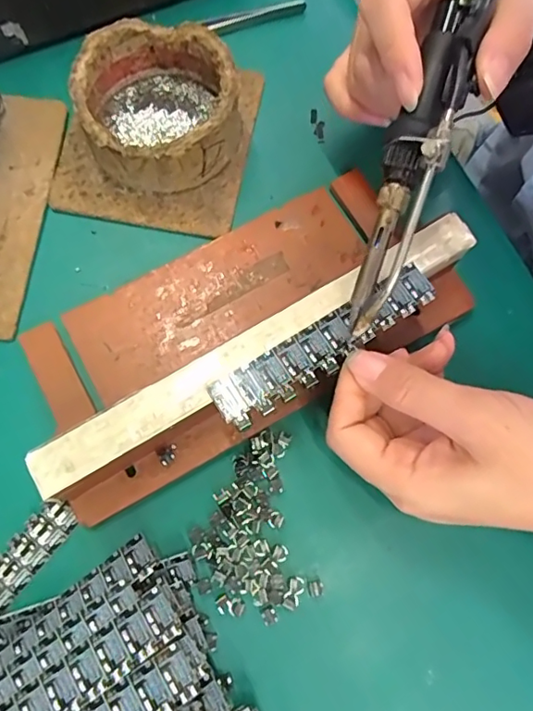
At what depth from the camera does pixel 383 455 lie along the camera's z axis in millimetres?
217

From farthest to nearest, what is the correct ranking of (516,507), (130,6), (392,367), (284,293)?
(130,6)
(284,293)
(392,367)
(516,507)

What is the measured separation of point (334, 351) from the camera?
233 millimetres

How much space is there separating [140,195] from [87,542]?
179mm

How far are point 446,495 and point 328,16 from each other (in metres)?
0.303

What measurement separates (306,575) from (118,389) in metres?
0.123

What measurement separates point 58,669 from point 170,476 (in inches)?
3.36

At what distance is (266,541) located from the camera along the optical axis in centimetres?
24.4

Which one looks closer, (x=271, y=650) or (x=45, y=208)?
(x=271, y=650)

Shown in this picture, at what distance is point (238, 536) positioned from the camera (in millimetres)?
244

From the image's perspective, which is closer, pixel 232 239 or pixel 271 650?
pixel 271 650

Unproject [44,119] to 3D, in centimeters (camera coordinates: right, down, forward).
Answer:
(-12.7, -13.5, 30.8)

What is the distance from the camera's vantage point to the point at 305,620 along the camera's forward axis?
0.237m

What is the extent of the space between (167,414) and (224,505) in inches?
2.16

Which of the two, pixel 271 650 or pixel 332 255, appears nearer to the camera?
pixel 271 650

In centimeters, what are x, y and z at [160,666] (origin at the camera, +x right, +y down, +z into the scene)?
(-4.0, 11.8, 20.5)

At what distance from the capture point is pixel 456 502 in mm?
203

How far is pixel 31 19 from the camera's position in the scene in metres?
0.307

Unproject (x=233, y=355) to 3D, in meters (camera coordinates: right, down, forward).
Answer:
(-0.014, 0.000, 0.233)

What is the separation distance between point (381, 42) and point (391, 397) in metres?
0.141

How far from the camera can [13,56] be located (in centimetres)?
32.1

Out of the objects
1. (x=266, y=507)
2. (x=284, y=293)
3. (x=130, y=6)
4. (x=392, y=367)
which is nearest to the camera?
(x=392, y=367)

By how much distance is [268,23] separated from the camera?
33.5cm
